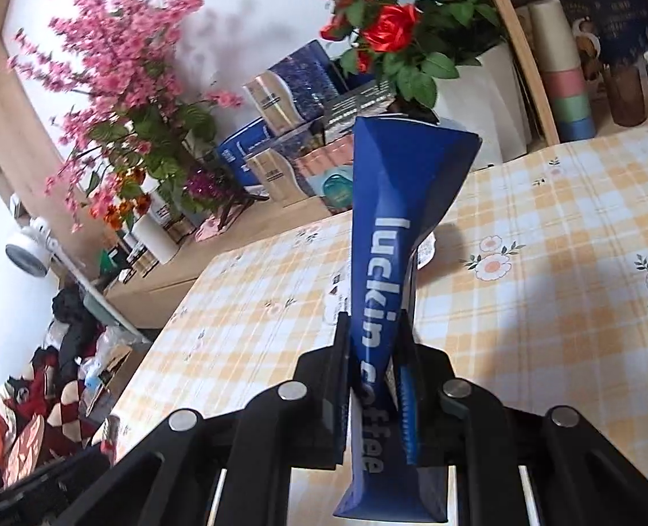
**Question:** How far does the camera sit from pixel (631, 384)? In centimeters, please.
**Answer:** It's about 16.8cm away.

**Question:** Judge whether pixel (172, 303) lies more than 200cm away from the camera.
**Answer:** no

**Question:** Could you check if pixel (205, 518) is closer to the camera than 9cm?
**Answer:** yes

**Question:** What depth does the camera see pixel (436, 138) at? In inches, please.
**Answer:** Approximately 3.9in.

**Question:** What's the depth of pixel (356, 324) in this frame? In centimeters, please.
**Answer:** It's 9.6cm away.

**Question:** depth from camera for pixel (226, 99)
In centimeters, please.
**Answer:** Close to 87.8cm.

